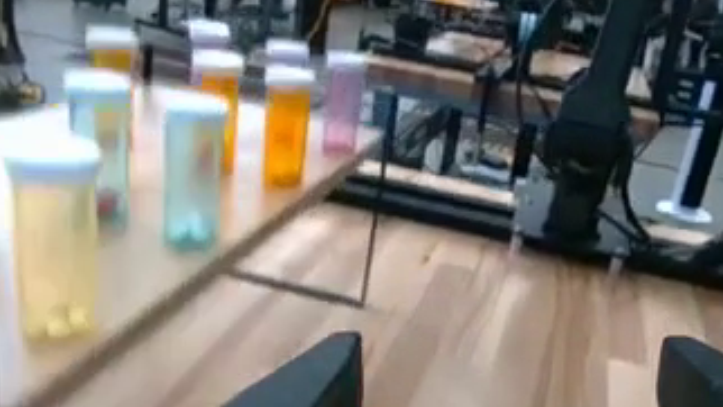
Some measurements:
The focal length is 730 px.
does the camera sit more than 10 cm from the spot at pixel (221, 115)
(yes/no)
Yes
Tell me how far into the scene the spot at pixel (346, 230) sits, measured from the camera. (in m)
0.760 m
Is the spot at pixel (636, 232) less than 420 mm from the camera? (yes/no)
No
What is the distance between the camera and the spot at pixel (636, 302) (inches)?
26.2 in
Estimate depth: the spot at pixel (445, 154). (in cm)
269.0 cm
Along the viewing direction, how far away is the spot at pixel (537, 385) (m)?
0.515 m
